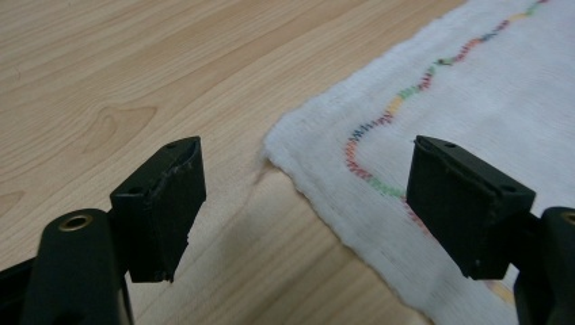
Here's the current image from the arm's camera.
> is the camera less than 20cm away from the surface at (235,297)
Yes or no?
yes
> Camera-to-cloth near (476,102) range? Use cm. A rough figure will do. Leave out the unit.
15
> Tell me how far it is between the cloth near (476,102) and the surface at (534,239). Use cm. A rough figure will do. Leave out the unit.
10
